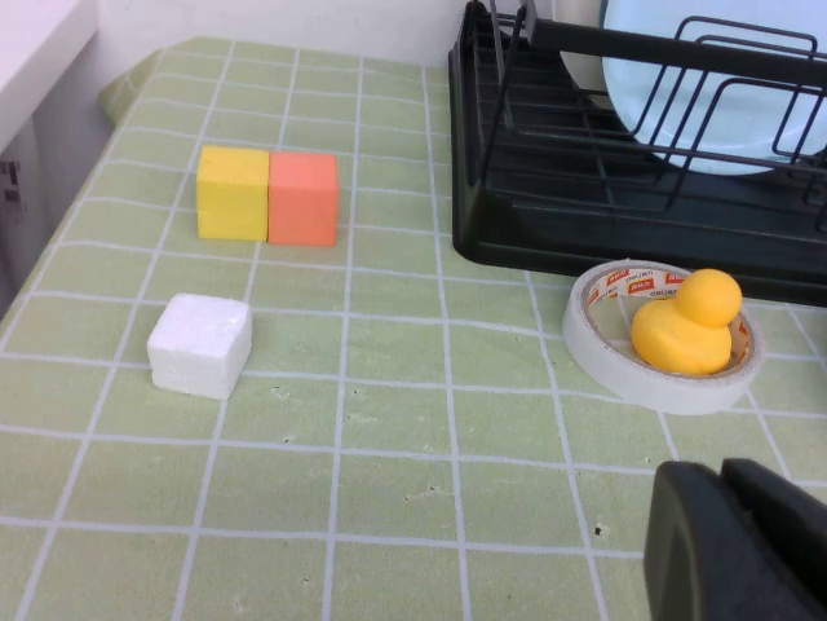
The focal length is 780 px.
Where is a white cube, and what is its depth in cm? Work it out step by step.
Position in the image: (200, 342)
Endpoints: (150, 335), (249, 354)
Size in the image = √((249 - 150)² + (354 - 335)²) = 101 px
Real size ≈ 4.5 cm
Depth = focal length · real size / size in the image = 780 · 4.5 / 101 = 34.8 cm
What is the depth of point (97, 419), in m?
0.331
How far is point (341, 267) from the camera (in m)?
0.435
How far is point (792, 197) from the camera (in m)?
0.513
